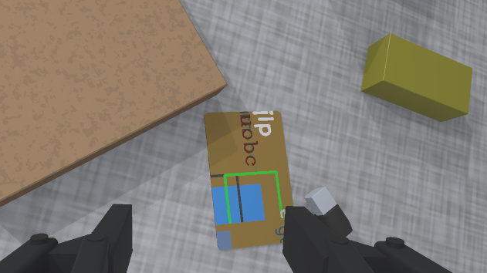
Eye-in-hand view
how far sideways is the block at <417, 79> from the tool tip
(in centimetres) Roughly is fine. Use signs: + is left. -> -15
Is the card within a radius of 24 centimeters around the gripper fingertips? Write 1 for yes and 0 for no. -> 1
From the wrist cam's point of view, where is the box at <38, 65> relative to the gripper's aim, horizontally and vertically (centimetres)? Roughly is fine. Count left and down as positive. -> 9, -6
In the wrist image, what vertical offset does the block at <417, 79> have from the end effector's pointing axis (centimetres)? Roughly is fine. Count down as positive. -> -5
